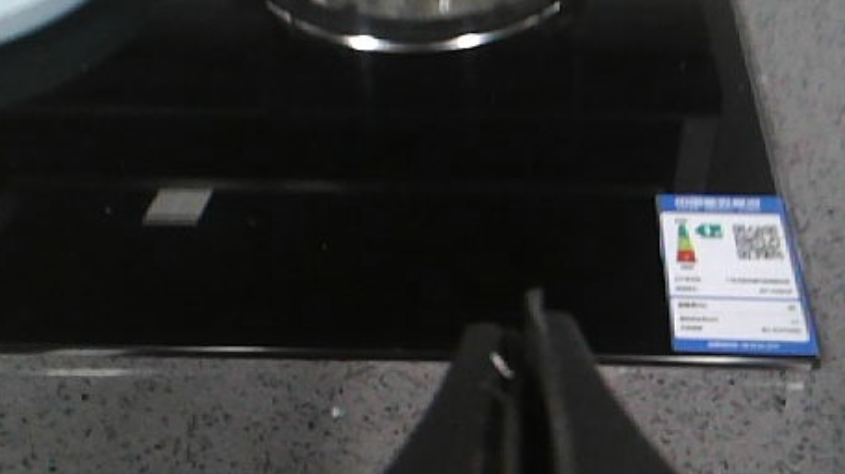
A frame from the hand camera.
Question: Does the energy label seen at (734,274) measure wider than 7 centimeters across? Reply YES or NO.
Answer: NO

Question: Checking: how far is the energy label seen at (734,274) from my camera right now? Answer in cm.
Answer: Close to 31 centimeters.

